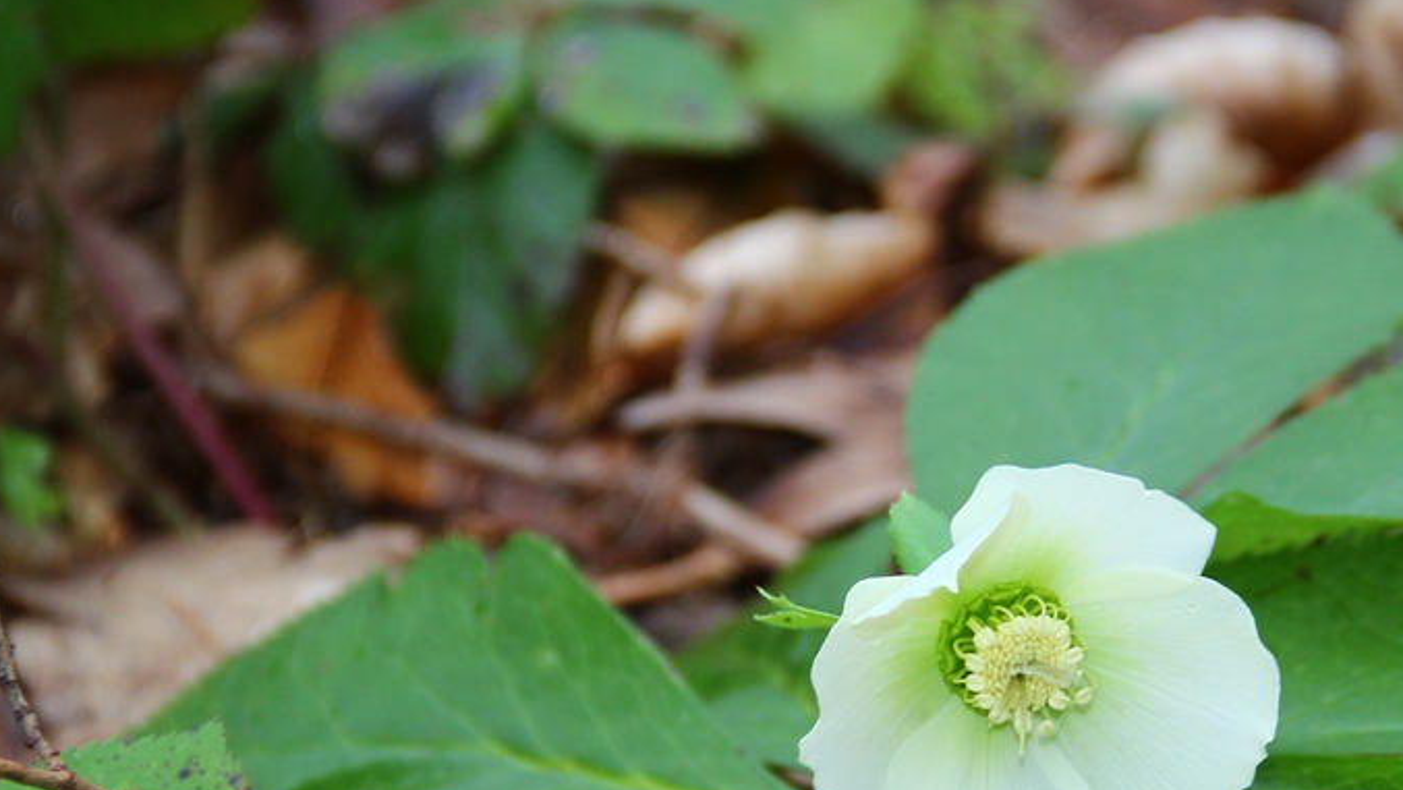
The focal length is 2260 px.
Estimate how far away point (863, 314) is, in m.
0.482
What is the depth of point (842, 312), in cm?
47.9
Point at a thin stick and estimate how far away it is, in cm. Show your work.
Pixel: (519, 463)
Endpoints: (195, 372), (803, 538)
Apparent size = √((803 - 195)² + (538 - 372)²) = 630 px
True size ≈ 12.1 cm
Distance = focal length × true size / apparent size = 2260 × 12.1 / 630 = 43.4 cm
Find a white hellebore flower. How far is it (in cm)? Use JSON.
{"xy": [1041, 699], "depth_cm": 25.1}
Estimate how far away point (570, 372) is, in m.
0.466
